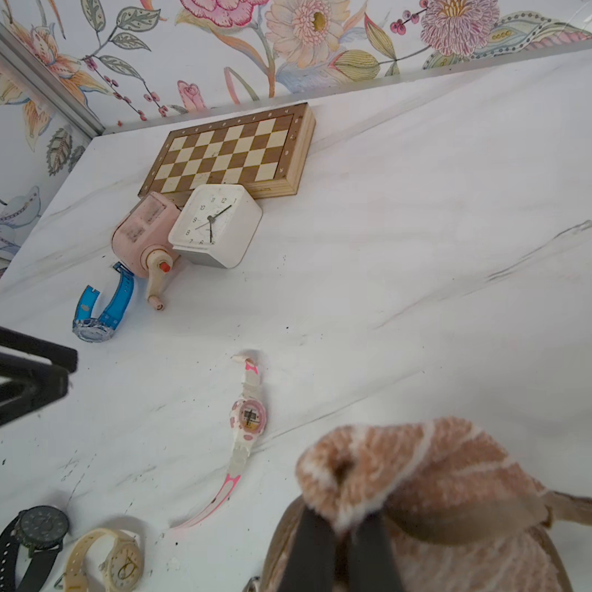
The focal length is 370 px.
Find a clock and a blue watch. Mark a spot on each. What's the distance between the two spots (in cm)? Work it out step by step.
Clock: at (211, 234), depth ≈ 41.7 cm
Blue watch: at (88, 328), depth ≈ 43.0 cm
Difference in the image plane ≈ 17.7 cm
Depth difference = 43.0 − 41.7 = 1.3 cm
Distance = √(difference in the image plane² + depth difference²) = √(17.7² + 1.3²) = 17.7 cm
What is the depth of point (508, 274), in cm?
31.3
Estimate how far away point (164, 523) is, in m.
0.318
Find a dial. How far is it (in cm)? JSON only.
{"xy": [125, 559], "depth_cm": 29.9}
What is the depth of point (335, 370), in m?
0.327
